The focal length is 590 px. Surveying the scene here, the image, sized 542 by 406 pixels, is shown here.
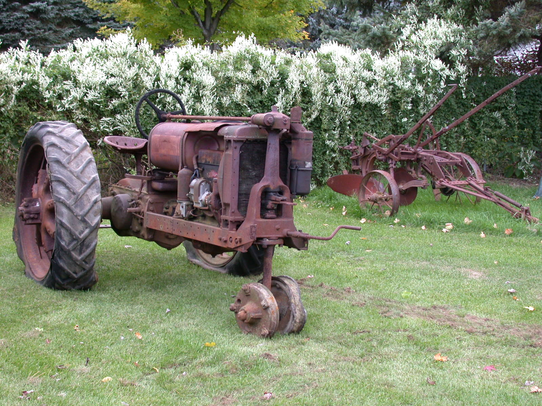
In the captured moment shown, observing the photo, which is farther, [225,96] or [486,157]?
[486,157]

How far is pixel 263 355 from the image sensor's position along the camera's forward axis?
385 centimetres

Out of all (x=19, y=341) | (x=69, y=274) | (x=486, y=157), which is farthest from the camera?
(x=486, y=157)

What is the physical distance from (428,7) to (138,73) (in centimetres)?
836

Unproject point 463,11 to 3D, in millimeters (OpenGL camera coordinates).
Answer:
(4468, 4452, -13773)

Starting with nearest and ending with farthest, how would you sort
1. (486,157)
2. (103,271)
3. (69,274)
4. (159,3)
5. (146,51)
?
1. (69,274)
2. (103,271)
3. (146,51)
4. (486,157)
5. (159,3)

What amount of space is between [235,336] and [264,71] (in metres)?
7.36

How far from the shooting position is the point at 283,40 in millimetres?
25094

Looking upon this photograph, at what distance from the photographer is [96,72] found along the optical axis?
9445 mm

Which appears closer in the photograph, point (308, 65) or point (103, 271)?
point (103, 271)

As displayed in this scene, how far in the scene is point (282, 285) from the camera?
4.41 metres

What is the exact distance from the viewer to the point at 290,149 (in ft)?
14.9

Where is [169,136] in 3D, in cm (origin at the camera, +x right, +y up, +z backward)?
(-89, 59, -522)

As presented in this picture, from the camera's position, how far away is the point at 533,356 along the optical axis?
4.00m

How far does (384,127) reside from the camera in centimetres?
1222

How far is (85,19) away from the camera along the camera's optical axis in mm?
24891

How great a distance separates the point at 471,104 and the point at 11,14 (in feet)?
57.8

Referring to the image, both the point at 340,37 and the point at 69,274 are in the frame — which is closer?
the point at 69,274

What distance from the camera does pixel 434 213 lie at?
895cm

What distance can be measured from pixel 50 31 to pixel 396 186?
743 inches

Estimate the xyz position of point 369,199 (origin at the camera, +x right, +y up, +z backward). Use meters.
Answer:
(1.54, 0.06, -9.31)

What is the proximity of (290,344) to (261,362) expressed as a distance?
39 cm

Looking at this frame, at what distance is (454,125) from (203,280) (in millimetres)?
5116
